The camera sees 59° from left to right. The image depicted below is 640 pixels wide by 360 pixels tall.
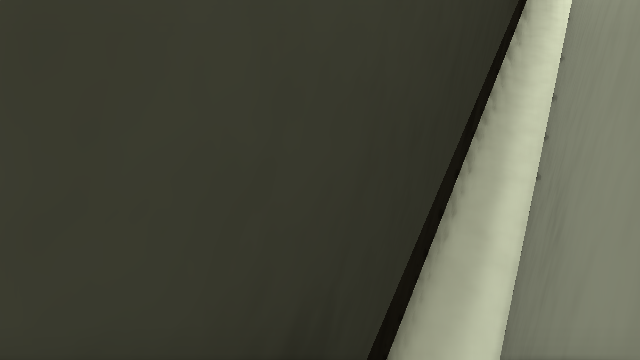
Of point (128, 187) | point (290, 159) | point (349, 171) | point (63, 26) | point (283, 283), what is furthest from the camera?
point (349, 171)

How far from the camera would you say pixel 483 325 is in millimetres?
577

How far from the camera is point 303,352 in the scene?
25.2 centimetres

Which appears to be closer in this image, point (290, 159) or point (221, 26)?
point (221, 26)

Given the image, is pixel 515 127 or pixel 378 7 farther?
pixel 515 127

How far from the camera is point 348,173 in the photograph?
24.7 cm

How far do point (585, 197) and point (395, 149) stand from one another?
108 millimetres

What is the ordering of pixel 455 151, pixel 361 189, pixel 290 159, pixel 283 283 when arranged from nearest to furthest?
pixel 290 159
pixel 283 283
pixel 361 189
pixel 455 151

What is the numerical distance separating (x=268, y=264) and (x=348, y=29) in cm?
8.6

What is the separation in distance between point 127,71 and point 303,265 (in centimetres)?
13.5

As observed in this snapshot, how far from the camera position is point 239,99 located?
0.137m

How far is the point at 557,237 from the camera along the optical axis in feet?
1.089

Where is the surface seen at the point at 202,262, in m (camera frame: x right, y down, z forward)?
(-0.029, 0.021, 0.141)

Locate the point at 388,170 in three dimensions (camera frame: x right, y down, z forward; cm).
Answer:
(4.0, -0.5, 32.6)

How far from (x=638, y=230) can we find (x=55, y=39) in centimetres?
14.4

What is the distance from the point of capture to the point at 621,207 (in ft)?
0.584

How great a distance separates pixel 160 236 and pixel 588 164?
23.4 centimetres

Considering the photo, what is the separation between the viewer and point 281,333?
215 mm

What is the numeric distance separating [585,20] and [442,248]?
0.299 meters

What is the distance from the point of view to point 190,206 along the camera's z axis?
128 millimetres

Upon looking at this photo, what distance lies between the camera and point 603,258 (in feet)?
0.606

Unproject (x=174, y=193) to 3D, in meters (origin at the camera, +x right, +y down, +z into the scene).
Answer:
(-0.031, 0.003, 0.121)

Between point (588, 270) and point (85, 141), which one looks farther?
point (588, 270)
